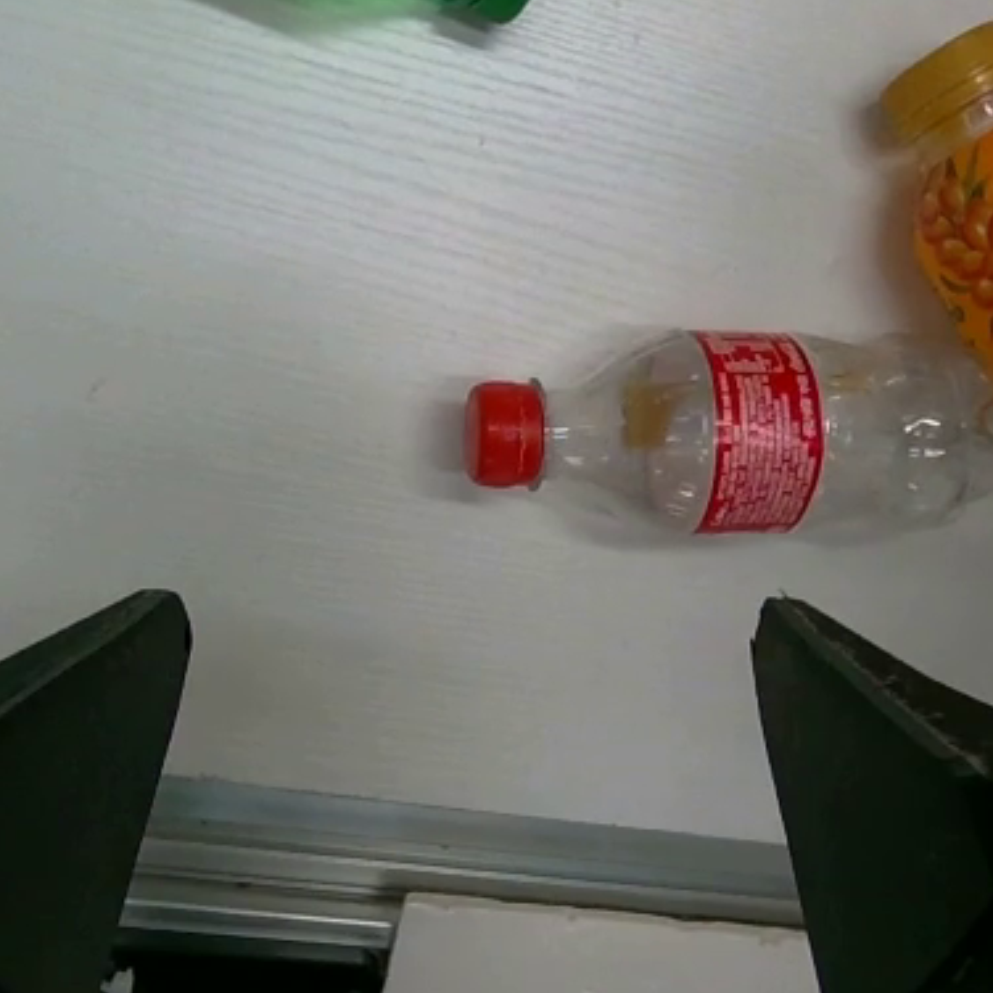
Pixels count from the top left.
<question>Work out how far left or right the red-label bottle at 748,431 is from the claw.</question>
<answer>7.0 cm to the right</answer>
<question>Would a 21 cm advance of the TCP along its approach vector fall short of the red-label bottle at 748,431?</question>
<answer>no</answer>
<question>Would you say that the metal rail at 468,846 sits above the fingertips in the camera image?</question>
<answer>no</answer>
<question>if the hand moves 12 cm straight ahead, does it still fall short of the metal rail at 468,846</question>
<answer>no</answer>
